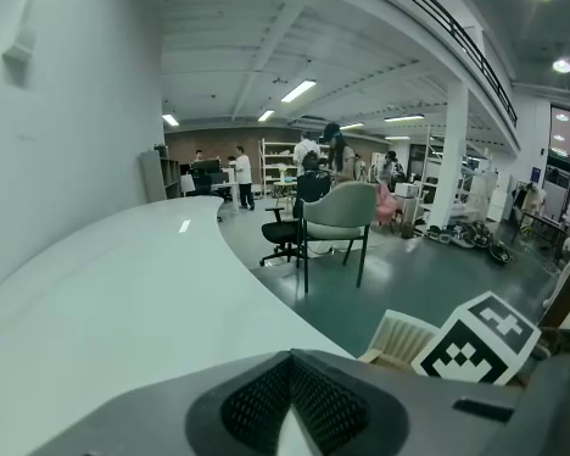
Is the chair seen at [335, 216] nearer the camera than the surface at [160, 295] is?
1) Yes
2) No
2

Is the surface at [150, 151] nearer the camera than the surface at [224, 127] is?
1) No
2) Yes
2

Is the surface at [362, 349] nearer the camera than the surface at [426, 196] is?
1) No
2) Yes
2

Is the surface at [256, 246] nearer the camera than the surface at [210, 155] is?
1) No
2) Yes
2

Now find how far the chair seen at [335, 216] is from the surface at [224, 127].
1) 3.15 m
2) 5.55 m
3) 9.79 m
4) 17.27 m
2

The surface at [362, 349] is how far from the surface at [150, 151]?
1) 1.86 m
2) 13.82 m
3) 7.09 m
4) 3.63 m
1

